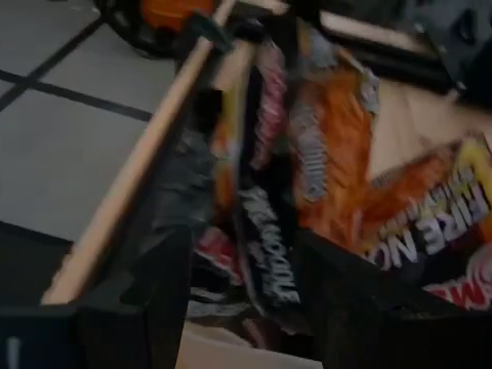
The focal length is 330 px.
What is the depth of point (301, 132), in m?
0.153
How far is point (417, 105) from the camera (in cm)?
44.4
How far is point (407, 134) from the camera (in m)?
0.393
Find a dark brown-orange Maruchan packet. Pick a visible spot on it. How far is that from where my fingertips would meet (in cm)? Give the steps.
Where the fingertips would meet: at (248, 246), depth ≈ 11.0 cm
Dark brown-orange Maruchan packet: at (334, 108), depth ≈ 15.0 cm
Ahead = object depth - fingertip depth = 15.0 - 11.0 = 4.0 cm
Right of the fingertips ≈ 4.3 cm
Down from the fingertips ≈ -5.6 cm
Straight-line distance = sqrt(ahead^2 + right^2 + down^2) = sqrt(4.0^2 + 4.3^2 + (-5.6)^2) = 8.1 cm
